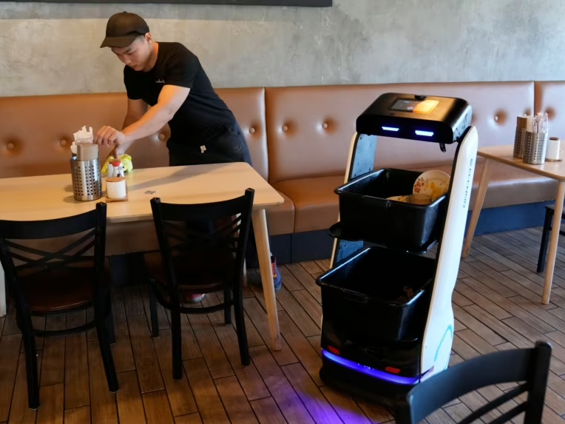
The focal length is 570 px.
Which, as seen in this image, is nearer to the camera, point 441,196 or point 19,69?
point 441,196

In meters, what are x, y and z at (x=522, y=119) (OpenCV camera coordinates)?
(1.34, -0.51, 3.17)

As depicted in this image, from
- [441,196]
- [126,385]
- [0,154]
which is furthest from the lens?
[0,154]

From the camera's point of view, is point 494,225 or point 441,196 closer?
point 441,196

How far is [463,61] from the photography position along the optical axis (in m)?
4.26

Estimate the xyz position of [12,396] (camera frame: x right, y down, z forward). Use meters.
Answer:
(-1.09, 0.75, 2.35)

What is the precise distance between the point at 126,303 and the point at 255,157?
120cm

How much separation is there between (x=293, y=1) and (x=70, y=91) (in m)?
1.49

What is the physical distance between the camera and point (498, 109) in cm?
414

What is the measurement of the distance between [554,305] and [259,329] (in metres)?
1.58

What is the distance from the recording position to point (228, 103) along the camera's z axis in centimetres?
356

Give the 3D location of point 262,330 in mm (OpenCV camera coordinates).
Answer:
(-96, 580, 2822)

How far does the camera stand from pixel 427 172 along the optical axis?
2.17 metres

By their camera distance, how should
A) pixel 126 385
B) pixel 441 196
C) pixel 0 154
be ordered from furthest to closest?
pixel 0 154, pixel 126 385, pixel 441 196

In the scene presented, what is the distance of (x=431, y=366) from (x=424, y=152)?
2.14 meters

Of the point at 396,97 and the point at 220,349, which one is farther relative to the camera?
the point at 220,349

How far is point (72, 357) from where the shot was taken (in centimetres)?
262

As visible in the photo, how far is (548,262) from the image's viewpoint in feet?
9.87

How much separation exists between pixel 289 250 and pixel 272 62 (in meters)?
1.26

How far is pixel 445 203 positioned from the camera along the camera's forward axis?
1992 millimetres

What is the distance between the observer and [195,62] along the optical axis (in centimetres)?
273

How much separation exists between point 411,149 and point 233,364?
213cm

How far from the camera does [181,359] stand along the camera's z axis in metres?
2.47
